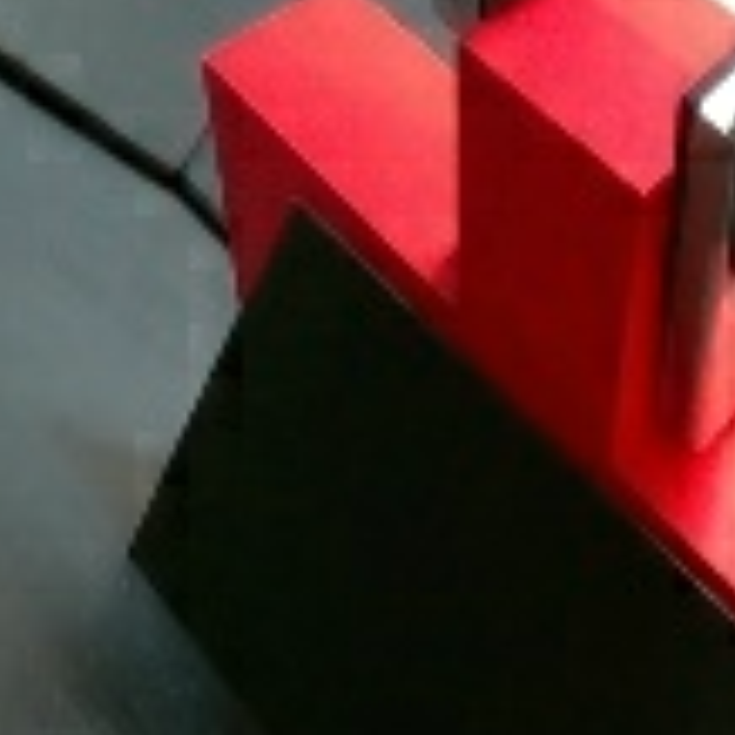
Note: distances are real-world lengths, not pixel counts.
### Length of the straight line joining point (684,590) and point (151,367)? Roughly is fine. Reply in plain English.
They're about 17cm apart.

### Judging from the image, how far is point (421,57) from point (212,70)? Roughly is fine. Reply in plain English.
About 3cm.

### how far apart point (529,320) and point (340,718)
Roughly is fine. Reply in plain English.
Around 5cm.

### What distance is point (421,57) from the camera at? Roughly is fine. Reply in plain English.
The depth is 19cm.

